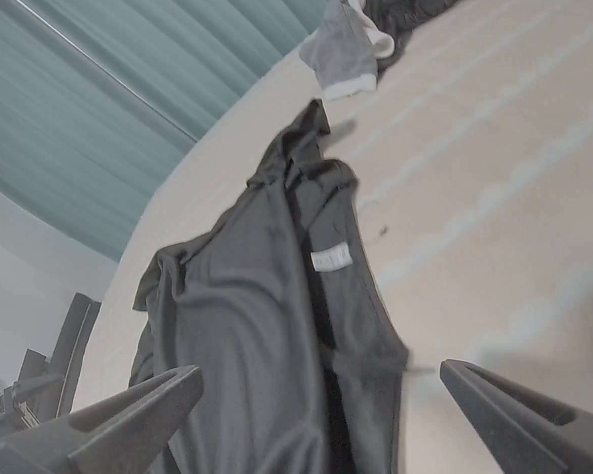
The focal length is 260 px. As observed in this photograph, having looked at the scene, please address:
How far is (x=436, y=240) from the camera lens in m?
0.158

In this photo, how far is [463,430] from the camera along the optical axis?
0.093 metres

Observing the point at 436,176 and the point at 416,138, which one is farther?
the point at 416,138

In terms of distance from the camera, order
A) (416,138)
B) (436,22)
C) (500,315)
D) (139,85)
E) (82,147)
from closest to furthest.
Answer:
(500,315) < (416,138) < (436,22) < (139,85) < (82,147)

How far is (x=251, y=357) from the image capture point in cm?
21.8

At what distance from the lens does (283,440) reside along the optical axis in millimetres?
150

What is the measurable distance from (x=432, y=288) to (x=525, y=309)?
0.055 meters

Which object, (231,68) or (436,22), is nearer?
(436,22)

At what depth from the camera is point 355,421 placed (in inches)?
5.06

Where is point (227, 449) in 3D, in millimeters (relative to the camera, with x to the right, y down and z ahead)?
(-61, 179, 180)

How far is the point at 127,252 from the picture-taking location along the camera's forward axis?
112.9cm

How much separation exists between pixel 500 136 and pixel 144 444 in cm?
25.9

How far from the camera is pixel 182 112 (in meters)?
1.532

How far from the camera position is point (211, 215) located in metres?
0.484

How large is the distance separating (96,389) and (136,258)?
0.475 m

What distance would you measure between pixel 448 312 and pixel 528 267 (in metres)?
0.051

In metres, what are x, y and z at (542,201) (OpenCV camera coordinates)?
(0.146, -0.021, 0.116)

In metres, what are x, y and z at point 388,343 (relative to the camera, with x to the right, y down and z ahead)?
(0.054, 0.063, 0.142)

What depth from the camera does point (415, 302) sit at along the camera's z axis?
148mm

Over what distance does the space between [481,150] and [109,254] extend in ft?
9.764

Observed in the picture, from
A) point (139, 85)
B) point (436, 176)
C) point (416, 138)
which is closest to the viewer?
point (436, 176)

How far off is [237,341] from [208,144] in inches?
37.38

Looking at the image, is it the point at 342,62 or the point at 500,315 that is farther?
the point at 342,62
